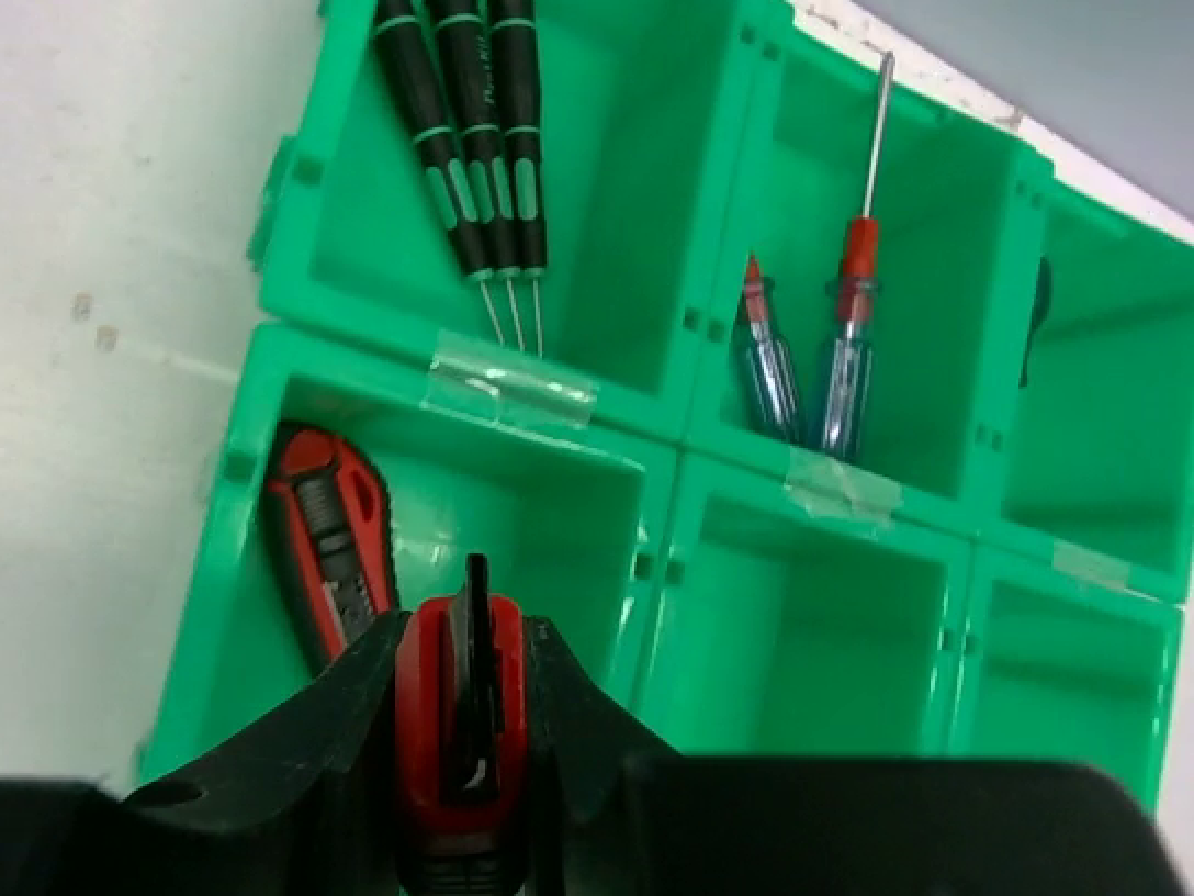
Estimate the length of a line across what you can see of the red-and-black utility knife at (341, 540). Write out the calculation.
True size ≈ 3.6 cm
Edges: (271, 552), (388, 533)
Size in the image = √((388 − 271)² + (552 − 533)²) = 119 px
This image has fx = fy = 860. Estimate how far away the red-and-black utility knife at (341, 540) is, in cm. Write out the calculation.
Distance = focal length × true size ÷ size in the image = 860 × 3.6 ÷ 119 = 26.0 cm
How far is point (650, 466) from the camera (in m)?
0.235
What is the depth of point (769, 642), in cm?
34.3
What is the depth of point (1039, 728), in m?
0.359
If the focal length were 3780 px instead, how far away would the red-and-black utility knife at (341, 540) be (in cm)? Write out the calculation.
Distance = focal length × true size ÷ size in the image = 3780 × 3.6 ÷ 119 = 114.4 cm
